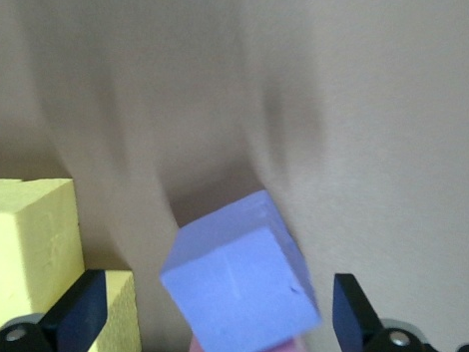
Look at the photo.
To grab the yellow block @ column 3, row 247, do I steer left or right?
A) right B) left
B
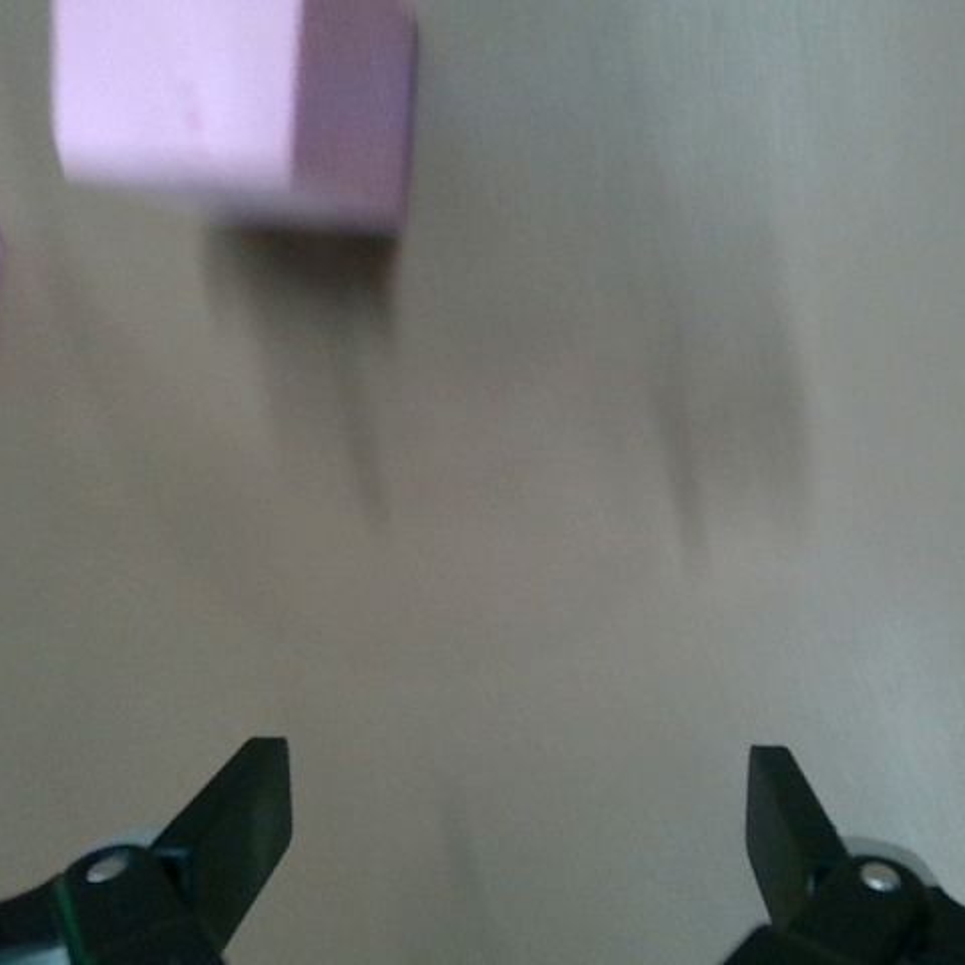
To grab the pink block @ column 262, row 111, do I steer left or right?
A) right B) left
B
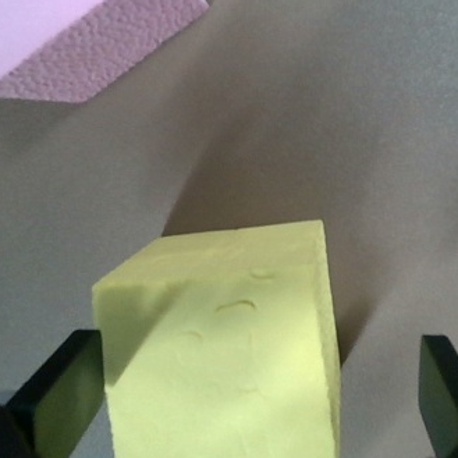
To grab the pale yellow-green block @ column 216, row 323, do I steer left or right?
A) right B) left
B
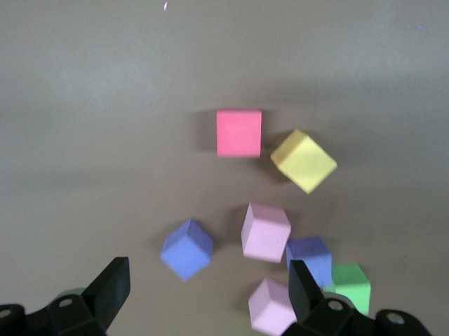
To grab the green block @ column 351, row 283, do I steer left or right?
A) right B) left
A
